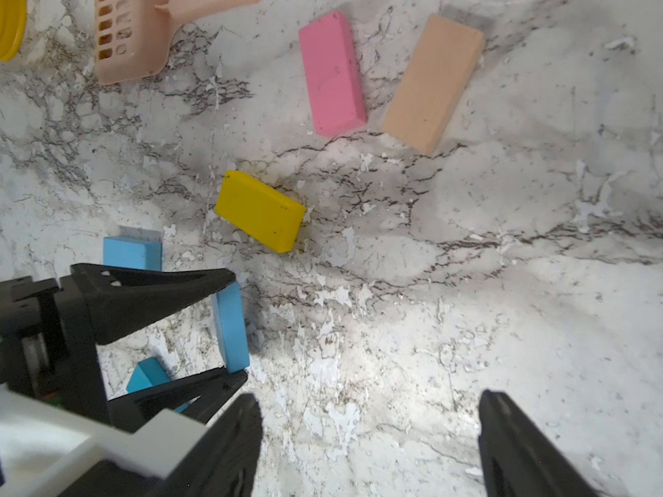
Is it the light blue block located at (227,301) or the tan wooden block located at (450,45) that's closer to the gripper fingers?
Answer: The light blue block
Determine whether the gripper is lined up with the pink block located at (336,108) to a tolerance of 1.6 inches. (Y/N)
Answer: N
How far forward along the gripper's pointing direction does the yellow block located at (261,211) sit relative to the gripper's fingertips? Answer in inches. No need to be exact.
Answer: About 5 inches
would 10 inches of forward travel leave the gripper short of the pink block located at (336,108)
(Y/N)
Answer: N
Left or right: where is the yellow block located at (261,211) relative to the jaws?
Answer: Left
